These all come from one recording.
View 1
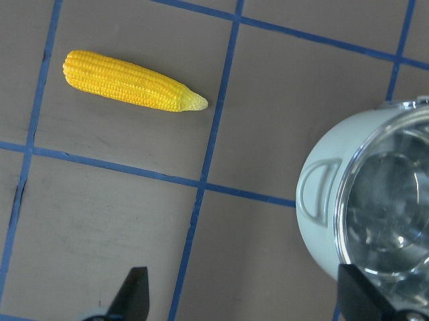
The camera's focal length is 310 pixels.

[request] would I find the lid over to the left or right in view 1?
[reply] right
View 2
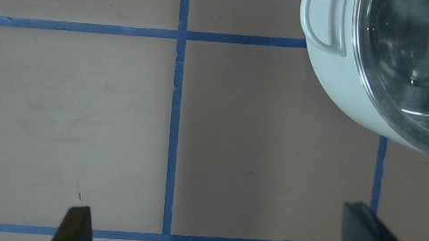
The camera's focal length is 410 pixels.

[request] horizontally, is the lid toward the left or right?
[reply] right
